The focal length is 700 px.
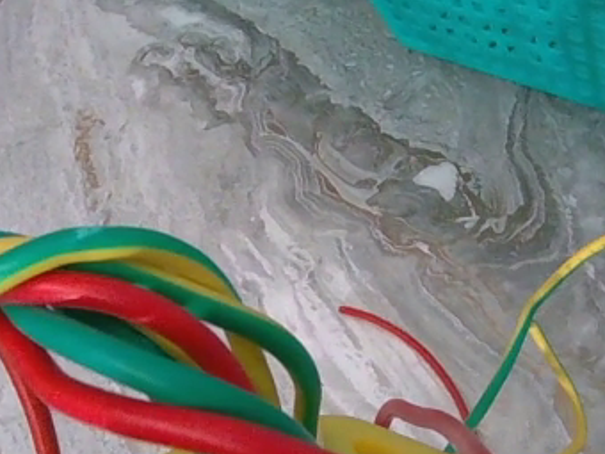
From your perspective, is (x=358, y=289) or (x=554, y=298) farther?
(x=358, y=289)

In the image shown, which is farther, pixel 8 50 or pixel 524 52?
pixel 8 50

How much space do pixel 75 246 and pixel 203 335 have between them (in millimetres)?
14

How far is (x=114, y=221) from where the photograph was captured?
0.360 m

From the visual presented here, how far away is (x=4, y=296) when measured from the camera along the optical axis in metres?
0.060

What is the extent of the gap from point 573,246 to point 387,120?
0.368 feet

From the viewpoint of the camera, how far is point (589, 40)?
10.28 inches

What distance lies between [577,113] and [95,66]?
294 millimetres

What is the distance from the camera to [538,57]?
0.299 metres

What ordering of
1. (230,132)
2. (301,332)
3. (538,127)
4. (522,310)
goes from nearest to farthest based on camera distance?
(522,310) < (301,332) < (538,127) < (230,132)

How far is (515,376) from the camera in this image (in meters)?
0.257

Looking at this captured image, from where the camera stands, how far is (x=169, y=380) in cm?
6.0

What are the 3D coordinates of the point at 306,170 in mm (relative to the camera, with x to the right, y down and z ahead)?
(2, -28, 343)

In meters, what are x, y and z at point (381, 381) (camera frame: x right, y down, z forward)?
(0.030, 0.059, 0.271)

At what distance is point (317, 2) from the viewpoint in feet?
1.365

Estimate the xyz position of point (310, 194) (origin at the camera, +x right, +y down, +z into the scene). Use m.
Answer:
(0.004, -0.016, 0.333)

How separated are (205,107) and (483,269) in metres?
0.186

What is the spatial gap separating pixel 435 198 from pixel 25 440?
207 mm

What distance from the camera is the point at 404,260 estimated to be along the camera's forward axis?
298mm

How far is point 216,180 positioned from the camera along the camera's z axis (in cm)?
35.6

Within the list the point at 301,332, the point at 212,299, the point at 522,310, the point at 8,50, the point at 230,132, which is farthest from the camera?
the point at 8,50

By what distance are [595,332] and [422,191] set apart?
9.5 centimetres
